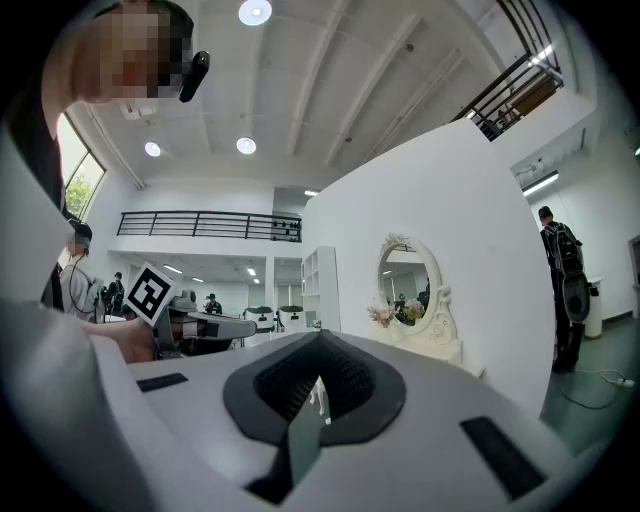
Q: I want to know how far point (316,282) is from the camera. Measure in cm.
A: about 200.8 cm
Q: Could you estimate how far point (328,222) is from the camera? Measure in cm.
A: about 233.5 cm
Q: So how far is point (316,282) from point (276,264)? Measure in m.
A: about 2.448 m
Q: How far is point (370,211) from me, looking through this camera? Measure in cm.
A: about 136.2 cm
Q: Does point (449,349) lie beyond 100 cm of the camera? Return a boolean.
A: false
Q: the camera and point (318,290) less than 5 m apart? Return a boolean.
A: true
